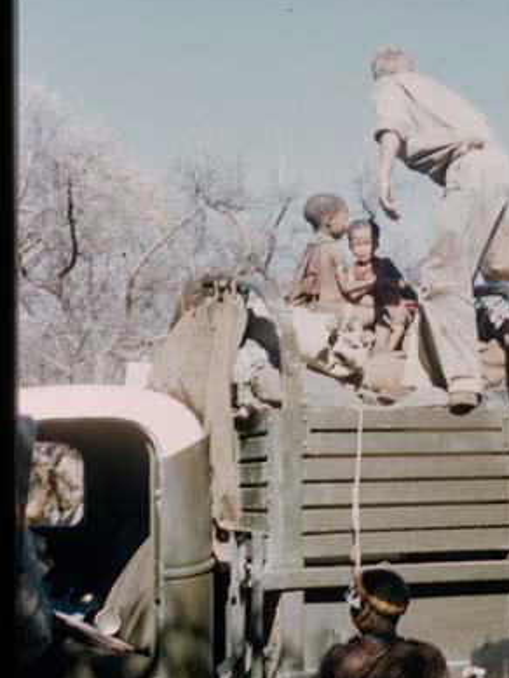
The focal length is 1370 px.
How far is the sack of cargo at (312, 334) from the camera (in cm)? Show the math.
Opposite edges: (307, 307), (307, 363)
Actual span ≈ 23.5 cm
Span in the image = 363 - 307 = 56 px
Depth = focal length · actual span / span in the image = 1370 · 23.5 / 56 = 574.9 cm
